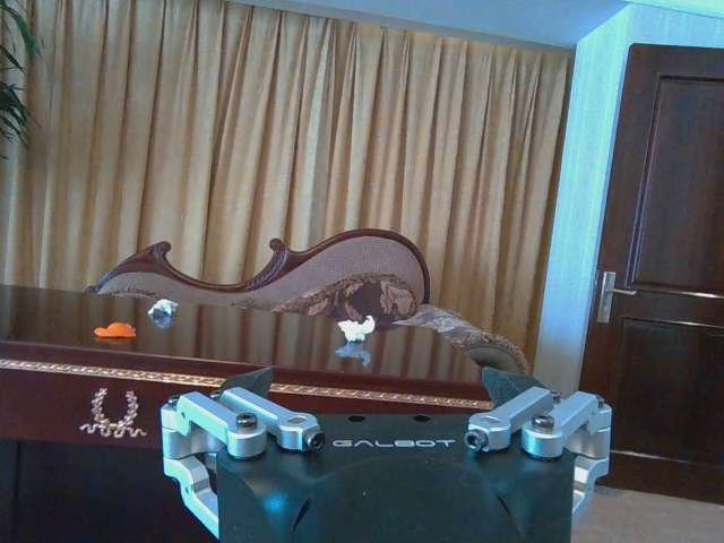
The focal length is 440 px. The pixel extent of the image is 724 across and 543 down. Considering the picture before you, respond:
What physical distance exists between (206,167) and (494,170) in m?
1.822

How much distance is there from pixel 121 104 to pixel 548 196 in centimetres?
273.5

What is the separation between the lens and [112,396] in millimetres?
658

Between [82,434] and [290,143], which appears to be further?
[290,143]

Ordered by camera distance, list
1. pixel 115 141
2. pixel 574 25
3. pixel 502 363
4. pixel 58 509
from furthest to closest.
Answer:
pixel 115 141 → pixel 574 25 → pixel 502 363 → pixel 58 509

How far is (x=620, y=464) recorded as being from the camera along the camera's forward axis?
203.4cm

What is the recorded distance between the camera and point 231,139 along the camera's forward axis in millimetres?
2717

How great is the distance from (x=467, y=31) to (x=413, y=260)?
1.495 m

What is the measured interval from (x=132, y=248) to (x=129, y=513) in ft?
6.414

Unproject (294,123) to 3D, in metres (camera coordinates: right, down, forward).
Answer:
(-0.385, -0.928, 2.724)

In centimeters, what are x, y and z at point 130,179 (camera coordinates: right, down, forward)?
(-137.0, -57.5, 265.9)

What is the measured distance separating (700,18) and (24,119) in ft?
10.909

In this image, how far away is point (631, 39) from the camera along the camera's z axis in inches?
81.10

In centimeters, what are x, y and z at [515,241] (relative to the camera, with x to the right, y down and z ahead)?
(105.9, -22.0, 296.4)

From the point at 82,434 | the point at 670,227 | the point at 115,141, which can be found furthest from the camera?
the point at 115,141

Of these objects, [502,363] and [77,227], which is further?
[77,227]

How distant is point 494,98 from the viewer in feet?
9.419

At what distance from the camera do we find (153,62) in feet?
8.598

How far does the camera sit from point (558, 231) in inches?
96.04

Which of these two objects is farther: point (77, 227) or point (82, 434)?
point (77, 227)

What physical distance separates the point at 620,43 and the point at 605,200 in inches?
30.05

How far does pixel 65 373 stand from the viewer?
0.648 m

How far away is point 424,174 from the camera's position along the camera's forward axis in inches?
112.22
